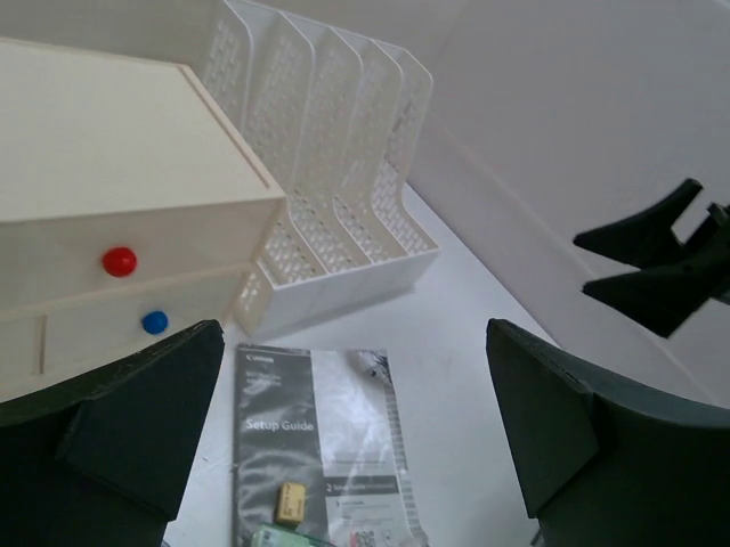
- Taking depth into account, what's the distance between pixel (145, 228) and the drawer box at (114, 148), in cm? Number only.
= 5.7
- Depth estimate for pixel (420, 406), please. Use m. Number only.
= 0.586
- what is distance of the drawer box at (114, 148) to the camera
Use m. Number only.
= 0.276
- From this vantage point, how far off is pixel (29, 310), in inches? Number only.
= 10.3
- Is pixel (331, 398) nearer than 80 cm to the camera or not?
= yep
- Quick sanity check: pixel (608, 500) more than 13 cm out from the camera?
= nope
